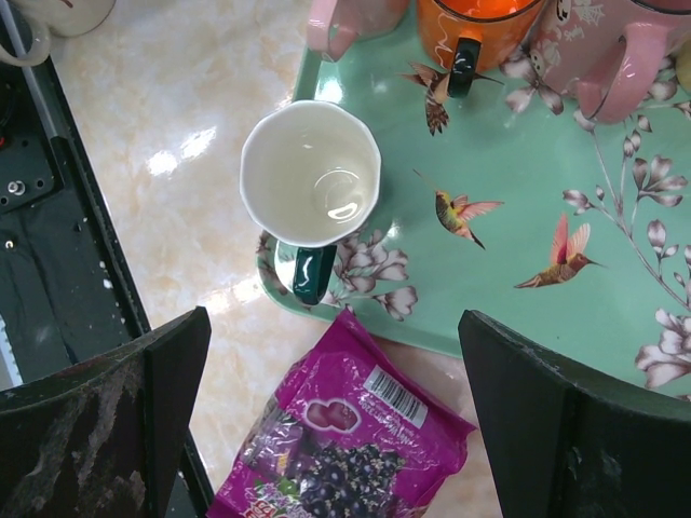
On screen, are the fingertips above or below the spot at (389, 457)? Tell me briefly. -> In the image, the fingertips are above the spot at (389, 457).
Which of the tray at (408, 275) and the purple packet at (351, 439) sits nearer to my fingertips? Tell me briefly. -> Looks like the purple packet.
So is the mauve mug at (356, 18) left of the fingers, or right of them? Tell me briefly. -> Right, judging by the image.
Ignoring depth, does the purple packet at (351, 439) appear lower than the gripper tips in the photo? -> Yes.
